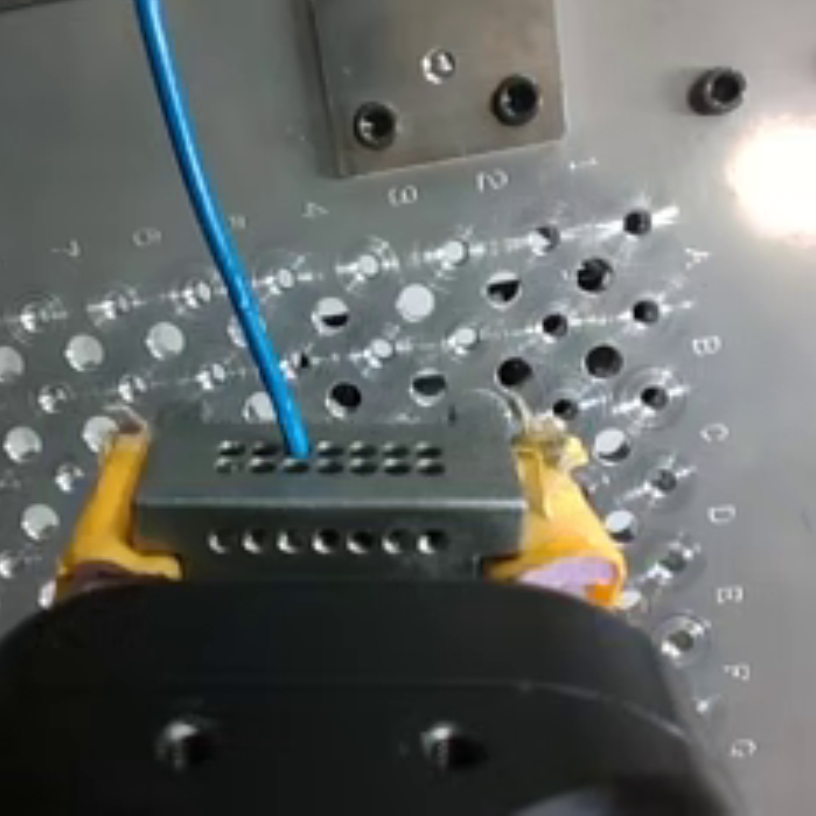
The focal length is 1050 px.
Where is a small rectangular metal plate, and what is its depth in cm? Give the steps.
Position in the image: (429, 36)
Edge pixels: (324, 76), (557, 50)
Size in pixels = √((557 - 324)² + (76 - 50)²) = 234 px
Real size ≈ 5.1 cm
Distance from the camera = focal length · real size / size in pixels = 1050 · 5.1 / 234 = 22.9 cm
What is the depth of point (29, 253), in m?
0.25
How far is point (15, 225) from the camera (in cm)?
25.1
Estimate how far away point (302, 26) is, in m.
0.24
